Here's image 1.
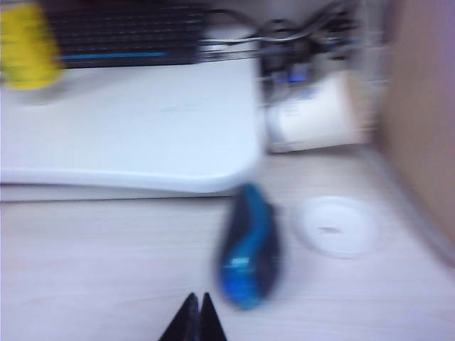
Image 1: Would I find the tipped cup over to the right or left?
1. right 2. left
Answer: 1
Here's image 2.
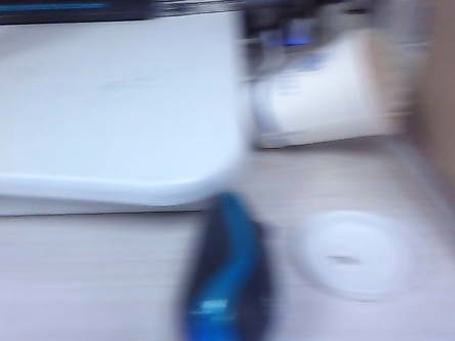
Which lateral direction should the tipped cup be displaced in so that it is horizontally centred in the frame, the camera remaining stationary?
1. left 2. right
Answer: 1
